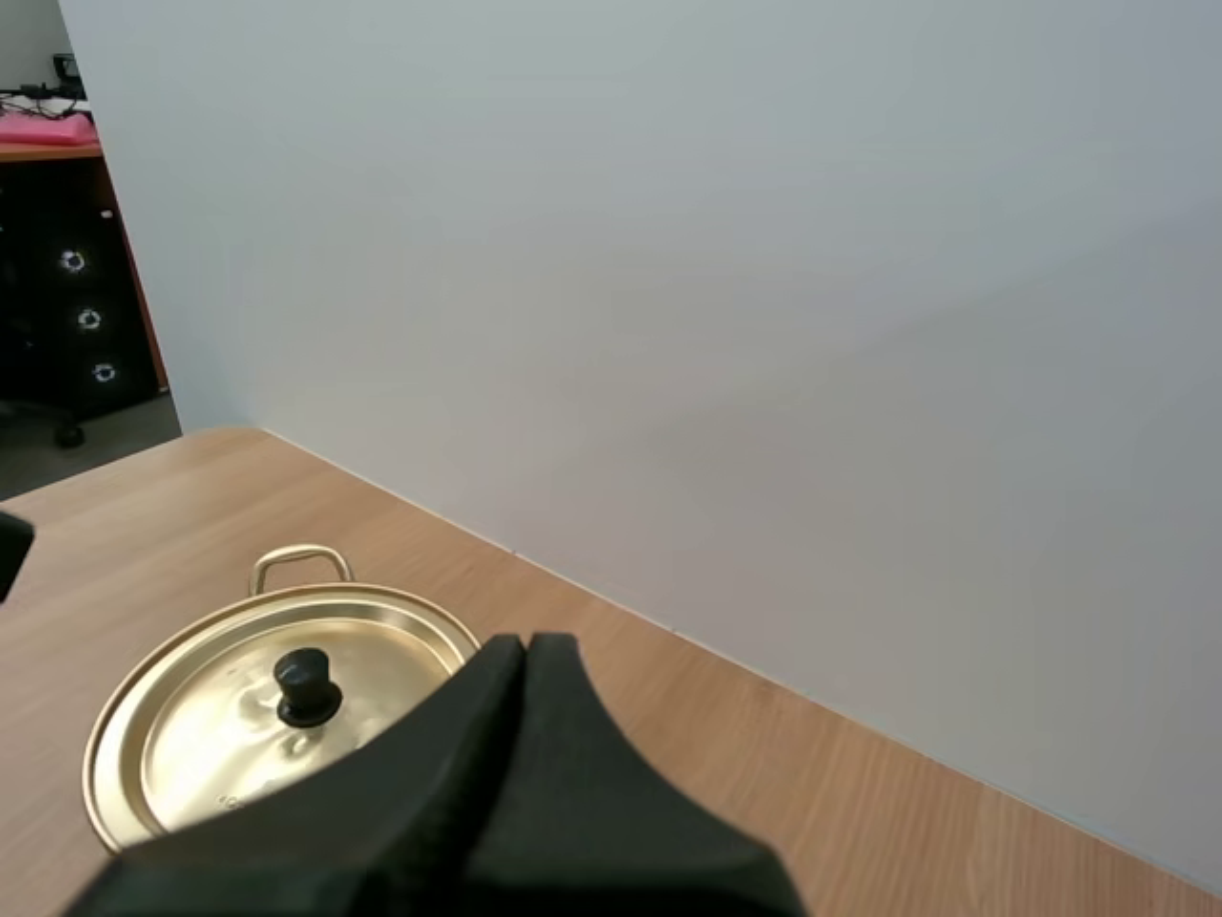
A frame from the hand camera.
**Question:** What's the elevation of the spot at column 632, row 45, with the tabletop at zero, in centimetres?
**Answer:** 34.6

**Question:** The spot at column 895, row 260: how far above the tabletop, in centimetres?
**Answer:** 27.1

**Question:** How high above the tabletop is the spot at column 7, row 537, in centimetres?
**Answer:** 23.2

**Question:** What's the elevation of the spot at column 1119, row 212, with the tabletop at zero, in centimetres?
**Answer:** 30.7

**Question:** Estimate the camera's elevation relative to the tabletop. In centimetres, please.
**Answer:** 34.8

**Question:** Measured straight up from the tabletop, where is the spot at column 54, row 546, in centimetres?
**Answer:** 0.0

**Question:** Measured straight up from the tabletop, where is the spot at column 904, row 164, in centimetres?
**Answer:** 31.2

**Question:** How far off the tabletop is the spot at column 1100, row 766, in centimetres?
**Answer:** 4.7

